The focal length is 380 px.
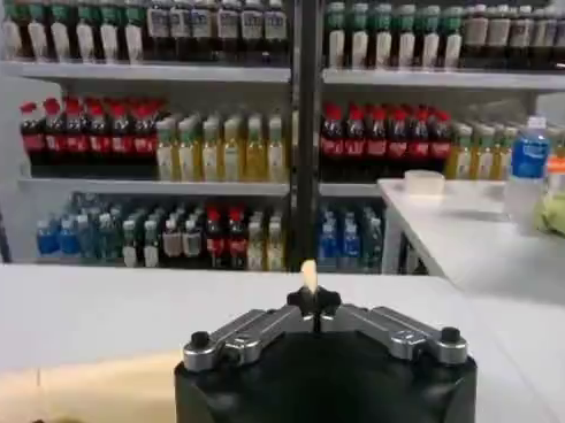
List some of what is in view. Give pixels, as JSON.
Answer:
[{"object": "T-shirt", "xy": [58, 393]}]

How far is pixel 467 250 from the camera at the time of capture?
0.613 m

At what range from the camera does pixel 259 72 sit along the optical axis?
1.194m

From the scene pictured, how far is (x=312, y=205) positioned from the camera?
1186 millimetres

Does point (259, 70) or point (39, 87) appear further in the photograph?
point (39, 87)

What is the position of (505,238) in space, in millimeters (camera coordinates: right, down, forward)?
(405, 49, 664)

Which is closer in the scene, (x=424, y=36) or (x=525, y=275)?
(x=525, y=275)

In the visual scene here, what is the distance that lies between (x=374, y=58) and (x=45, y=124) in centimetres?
107.9

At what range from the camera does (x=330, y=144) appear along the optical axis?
123.6cm

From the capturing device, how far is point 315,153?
3.765 feet

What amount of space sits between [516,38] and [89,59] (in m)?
1.340

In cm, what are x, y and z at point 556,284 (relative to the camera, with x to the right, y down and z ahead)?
(37.9, 10.1, 50.0)

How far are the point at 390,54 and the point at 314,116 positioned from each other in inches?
13.90

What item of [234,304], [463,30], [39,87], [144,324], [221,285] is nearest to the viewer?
[144,324]

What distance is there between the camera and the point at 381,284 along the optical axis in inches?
19.77

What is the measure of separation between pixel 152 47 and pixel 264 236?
0.706m

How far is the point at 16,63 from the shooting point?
1.206 metres

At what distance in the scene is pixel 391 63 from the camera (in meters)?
1.212
